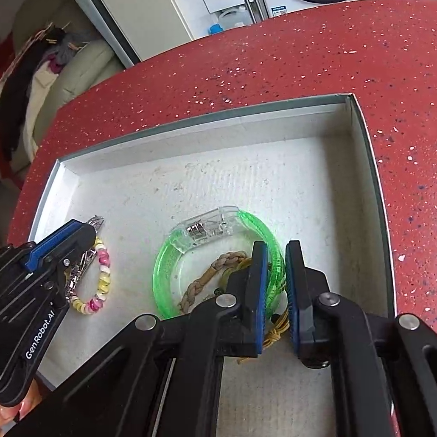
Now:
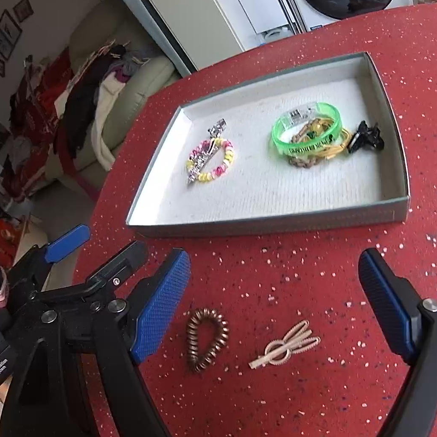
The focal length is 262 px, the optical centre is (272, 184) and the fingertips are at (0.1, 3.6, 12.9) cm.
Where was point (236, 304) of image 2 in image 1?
out of view
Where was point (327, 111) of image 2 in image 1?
[255, 230]
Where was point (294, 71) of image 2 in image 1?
[220, 119]
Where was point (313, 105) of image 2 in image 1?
[233, 214]
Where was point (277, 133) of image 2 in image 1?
[165, 264]
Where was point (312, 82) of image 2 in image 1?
[248, 139]
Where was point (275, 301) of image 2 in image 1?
out of view
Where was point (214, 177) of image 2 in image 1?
[89, 312]
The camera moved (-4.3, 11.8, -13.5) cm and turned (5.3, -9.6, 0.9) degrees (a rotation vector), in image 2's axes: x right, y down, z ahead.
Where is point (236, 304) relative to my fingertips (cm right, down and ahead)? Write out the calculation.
In image 1: out of view, so can't triangulate
Depth ~ 20.2 cm
Right of the camera ~ -3.1 cm
Down from the camera ~ 10.1 cm
Offset = (right, down, depth) - fingertips = (-3.1, 10.1, 20.2) - (0.1, 3.6, 12.9) = (-3.2, 6.5, 7.3) cm
Is that point where the fingertips would close? no
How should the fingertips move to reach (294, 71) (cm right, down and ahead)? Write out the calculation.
In image 1: (220, 119)
Lens distortion: too large to triangulate
Depth ~ 31.2 cm
Right of the camera ~ 2.8 cm
Down from the camera ~ -14.5 cm
Offset = (right, down, depth) - fingertips = (2.8, -14.5, 31.2) - (0.1, 3.6, 12.9) = (2.7, -18.1, 18.3) cm
Is that point where the fingertips would close? no
